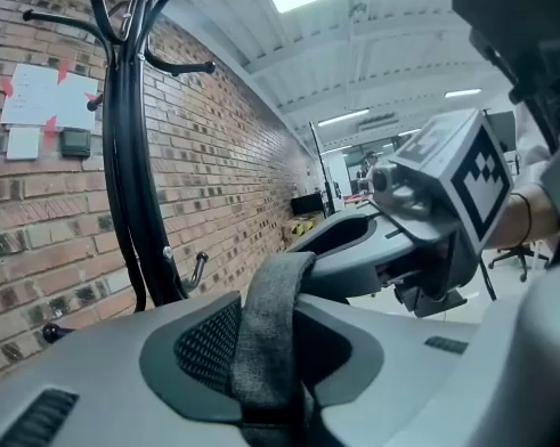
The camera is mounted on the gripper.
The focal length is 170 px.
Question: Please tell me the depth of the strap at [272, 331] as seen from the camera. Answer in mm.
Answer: 92 millimetres from the camera.

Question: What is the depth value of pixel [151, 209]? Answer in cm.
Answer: That's 13.8 centimetres.

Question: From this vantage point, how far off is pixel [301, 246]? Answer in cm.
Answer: I'd say 15.7 centimetres.

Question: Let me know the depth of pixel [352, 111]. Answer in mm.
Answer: Around 3225 millimetres.

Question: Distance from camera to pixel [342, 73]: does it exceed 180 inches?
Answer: no

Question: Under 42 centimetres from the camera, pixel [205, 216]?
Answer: no

